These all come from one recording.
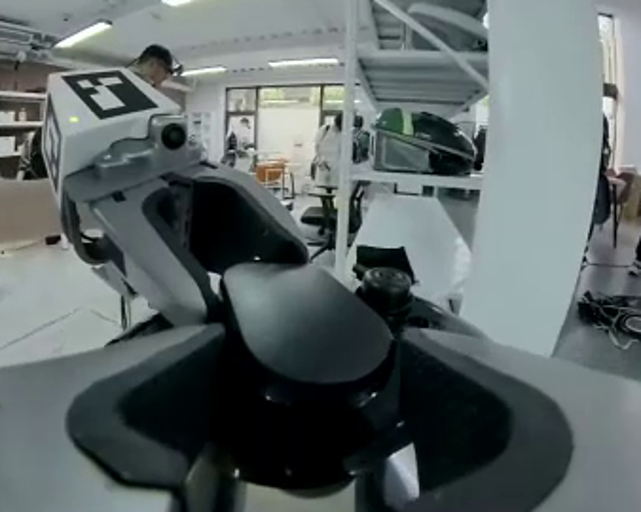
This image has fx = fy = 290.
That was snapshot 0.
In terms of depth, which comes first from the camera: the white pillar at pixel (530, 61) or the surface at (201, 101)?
the white pillar at pixel (530, 61)
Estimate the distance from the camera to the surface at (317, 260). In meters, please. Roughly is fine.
2.8 m
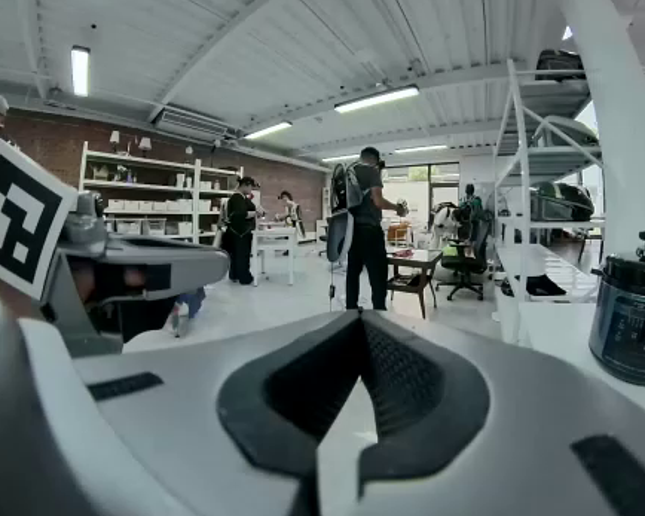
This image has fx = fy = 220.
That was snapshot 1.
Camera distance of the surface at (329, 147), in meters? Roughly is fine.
5.0 m
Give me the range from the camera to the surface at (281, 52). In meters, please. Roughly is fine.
1.9 m
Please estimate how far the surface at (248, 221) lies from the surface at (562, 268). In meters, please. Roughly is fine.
3.8 m
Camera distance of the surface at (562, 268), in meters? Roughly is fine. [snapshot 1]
1.2 m
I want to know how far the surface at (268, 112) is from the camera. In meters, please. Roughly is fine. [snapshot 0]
4.7 m
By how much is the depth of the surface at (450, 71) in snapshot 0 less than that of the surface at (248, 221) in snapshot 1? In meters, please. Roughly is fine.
2.5 m
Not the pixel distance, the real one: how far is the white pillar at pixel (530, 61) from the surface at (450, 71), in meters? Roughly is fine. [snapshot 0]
0.5 m
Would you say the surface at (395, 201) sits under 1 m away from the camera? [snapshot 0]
no
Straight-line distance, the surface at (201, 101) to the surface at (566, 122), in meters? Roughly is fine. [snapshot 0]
5.6 m
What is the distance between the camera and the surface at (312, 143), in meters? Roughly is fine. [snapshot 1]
5.4 m
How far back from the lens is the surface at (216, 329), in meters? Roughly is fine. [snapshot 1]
2.2 m
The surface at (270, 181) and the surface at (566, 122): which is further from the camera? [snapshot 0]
the surface at (270, 181)
